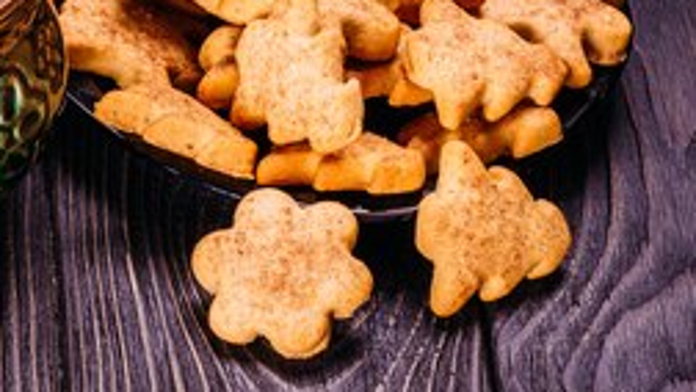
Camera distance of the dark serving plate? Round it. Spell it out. Forty-five inches.
